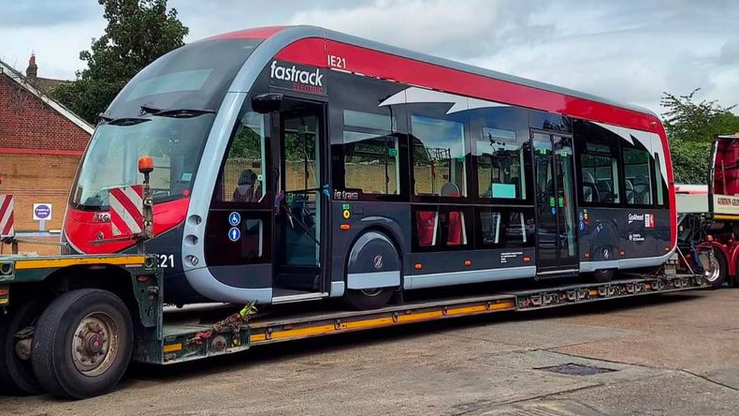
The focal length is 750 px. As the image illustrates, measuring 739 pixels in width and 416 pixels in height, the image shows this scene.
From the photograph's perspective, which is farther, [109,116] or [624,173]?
[624,173]

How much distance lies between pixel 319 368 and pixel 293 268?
1.39 metres

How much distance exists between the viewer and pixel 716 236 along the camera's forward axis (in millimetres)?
16969

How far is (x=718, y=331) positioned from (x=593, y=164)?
360 centimetres

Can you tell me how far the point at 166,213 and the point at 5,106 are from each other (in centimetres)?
1861

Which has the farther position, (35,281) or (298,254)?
(298,254)

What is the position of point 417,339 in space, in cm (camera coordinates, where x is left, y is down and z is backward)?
(-64, 173, -985)

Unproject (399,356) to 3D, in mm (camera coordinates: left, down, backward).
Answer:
(-348, 1697, -8555)

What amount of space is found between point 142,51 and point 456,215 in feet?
73.4

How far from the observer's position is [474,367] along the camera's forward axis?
25.6 ft

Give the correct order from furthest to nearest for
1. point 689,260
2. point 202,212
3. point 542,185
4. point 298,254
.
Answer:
point 689,260
point 542,185
point 298,254
point 202,212

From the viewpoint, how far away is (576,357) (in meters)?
8.44

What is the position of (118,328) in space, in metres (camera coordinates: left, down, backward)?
(2.19, 1.05, -6.53)

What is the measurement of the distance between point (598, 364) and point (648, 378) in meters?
0.75

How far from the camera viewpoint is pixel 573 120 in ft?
41.8

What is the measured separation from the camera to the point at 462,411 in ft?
19.5

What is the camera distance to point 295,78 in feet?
27.6

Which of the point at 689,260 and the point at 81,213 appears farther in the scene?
the point at 689,260

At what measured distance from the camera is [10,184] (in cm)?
2173

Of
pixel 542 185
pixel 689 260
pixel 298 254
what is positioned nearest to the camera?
pixel 298 254

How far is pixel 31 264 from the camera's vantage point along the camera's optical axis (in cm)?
595

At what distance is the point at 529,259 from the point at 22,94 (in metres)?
18.4

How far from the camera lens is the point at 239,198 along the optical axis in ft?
25.4
